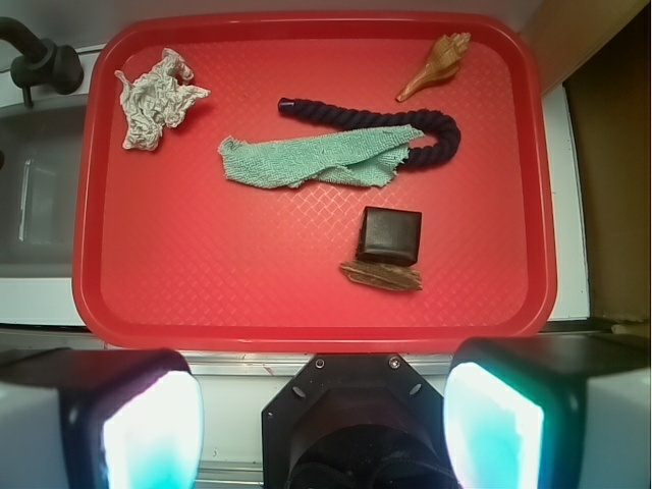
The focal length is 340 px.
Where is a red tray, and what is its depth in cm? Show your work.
Location: (305, 296)
Endpoints: (79, 182), (548, 182)
Span in pixels = 548 - 79 = 469 px
Physical span: about 42.7 cm
Depth = focal length * physical span / span in pixels = 340 * 42.7 / 469 = 31.0 cm
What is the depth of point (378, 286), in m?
0.294
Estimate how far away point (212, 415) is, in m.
0.296
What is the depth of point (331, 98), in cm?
31.8
